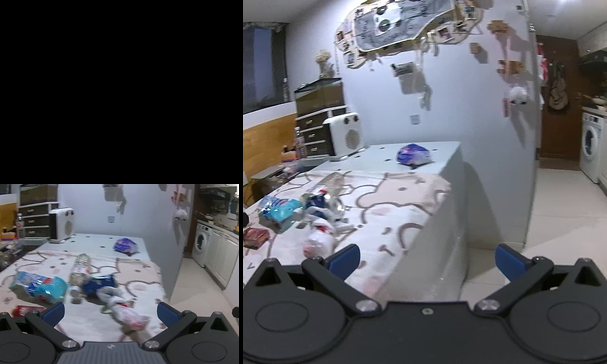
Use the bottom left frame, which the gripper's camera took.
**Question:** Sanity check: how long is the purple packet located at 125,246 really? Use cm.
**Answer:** ~13.9 centimetres

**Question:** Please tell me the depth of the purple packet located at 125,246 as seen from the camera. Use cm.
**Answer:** ~76.9 centimetres

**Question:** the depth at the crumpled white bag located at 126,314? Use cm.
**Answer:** ~30.6 centimetres

